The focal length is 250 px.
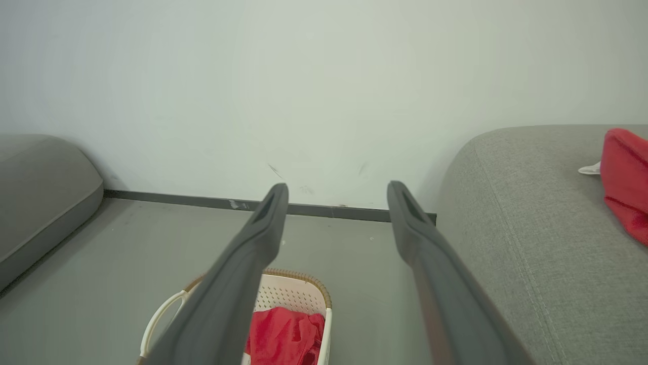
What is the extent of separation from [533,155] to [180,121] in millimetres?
771

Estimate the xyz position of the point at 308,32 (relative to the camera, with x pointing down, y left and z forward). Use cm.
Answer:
(-27.4, 3.2, 46.4)

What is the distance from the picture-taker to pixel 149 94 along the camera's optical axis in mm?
655

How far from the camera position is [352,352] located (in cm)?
46.7

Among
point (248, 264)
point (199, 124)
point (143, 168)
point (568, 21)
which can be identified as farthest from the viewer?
point (143, 168)

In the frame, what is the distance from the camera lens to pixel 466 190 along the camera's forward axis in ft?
1.18

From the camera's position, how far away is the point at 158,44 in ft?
1.83

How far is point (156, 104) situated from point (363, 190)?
609 mm

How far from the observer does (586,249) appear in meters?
0.20

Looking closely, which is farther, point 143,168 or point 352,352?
point 143,168

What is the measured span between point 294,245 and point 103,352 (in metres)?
0.49

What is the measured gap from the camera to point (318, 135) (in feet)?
1.96

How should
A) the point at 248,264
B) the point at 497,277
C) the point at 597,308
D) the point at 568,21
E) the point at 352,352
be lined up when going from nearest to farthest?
the point at 248,264 < the point at 597,308 < the point at 497,277 < the point at 568,21 < the point at 352,352

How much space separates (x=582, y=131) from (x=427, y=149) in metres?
0.25

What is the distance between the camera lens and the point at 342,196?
0.70m

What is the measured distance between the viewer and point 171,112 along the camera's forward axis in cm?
67.4

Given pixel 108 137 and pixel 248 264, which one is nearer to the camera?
pixel 248 264

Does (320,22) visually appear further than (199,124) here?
No

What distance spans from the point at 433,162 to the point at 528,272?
37.0 centimetres

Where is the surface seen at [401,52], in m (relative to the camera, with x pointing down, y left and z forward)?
(-0.226, -0.137, 0.442)

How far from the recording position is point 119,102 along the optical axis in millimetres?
699

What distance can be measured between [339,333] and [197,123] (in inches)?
24.44

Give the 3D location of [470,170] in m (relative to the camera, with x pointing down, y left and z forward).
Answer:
(-0.014, -0.215, 0.366)
